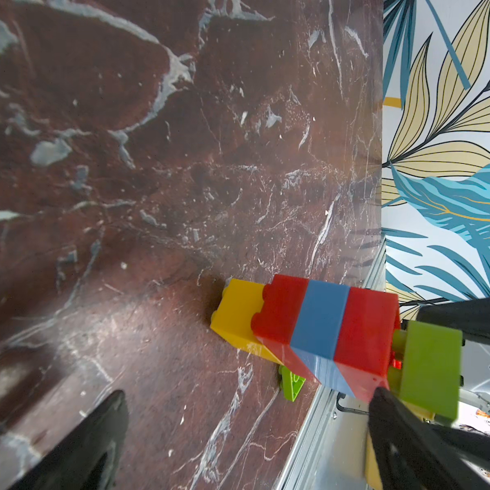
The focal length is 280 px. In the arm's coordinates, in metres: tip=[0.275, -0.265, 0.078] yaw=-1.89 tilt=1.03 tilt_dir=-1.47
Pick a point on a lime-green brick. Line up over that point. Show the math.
Lime-green brick: pixel (430, 368)
Going straight down, the gripper lands at: (139, 350)
Error right in the picture ≈ 0.050 m
Error up in the picture ≈ 0.003 m
Picture right, in the arm's axes = (cos(yaw), sin(yaw)) = (cos(-1.89), sin(-1.89)) = (-0.314, -0.949)
Picture up, in the arm's axes = (-sin(yaw), cos(yaw)) = (0.949, -0.314)
Move = error right · picture right + error up · picture up = 0.050 · (-0.314, -0.949) + 0.003 · (0.949, -0.314) = (-0.013, -0.048) m
Target = tip + move = (0.275, -0.265) + (-0.013, -0.048) = (0.262, -0.313) m
Length of the move = √((-0.013)² + (-0.048)²) = 0.050 m
Lined up before moving (within 0.02 m)? 0.050 ≥ 0.02, so no
